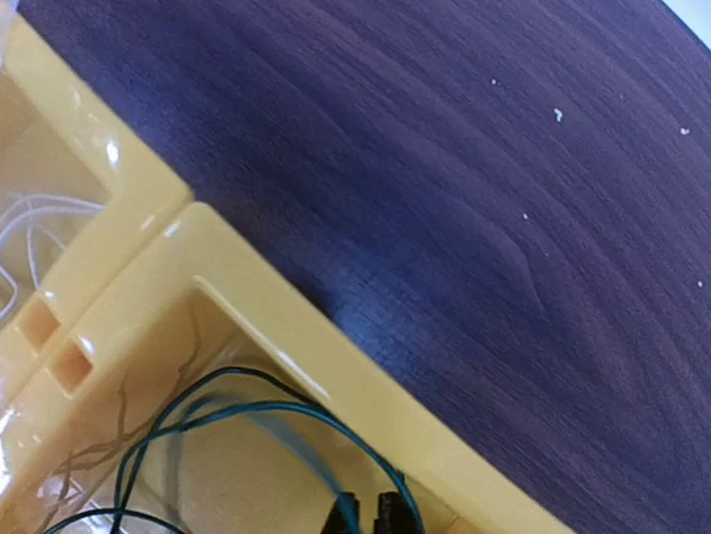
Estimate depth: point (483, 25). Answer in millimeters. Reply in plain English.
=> The estimated depth of point (483, 25) from the camera is 179 mm.
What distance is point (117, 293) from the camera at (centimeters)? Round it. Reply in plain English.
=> In camera coordinates, point (117, 293) has a depth of 6 cm.
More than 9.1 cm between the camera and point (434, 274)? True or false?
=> True
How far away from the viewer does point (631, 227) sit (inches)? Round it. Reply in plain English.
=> Looking through the camera, point (631, 227) is about 7 in away.
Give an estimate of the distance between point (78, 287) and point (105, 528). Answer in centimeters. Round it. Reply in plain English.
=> The 3D distance between point (78, 287) and point (105, 528) comes to 11 cm.
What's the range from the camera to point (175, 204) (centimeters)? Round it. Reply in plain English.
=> Relative to the camera, point (175, 204) sits at a depth of 7 cm.
